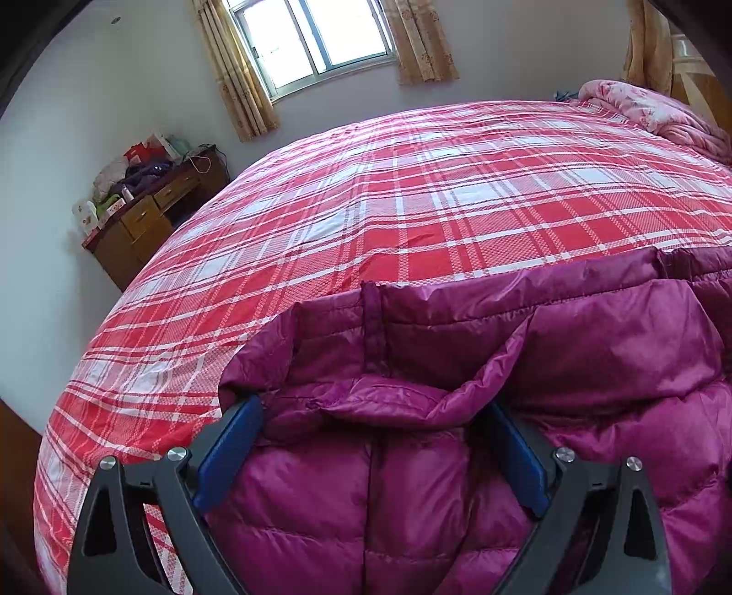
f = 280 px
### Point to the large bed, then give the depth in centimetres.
(457, 192), 26cm

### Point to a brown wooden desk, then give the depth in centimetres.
(151, 214), 122cm

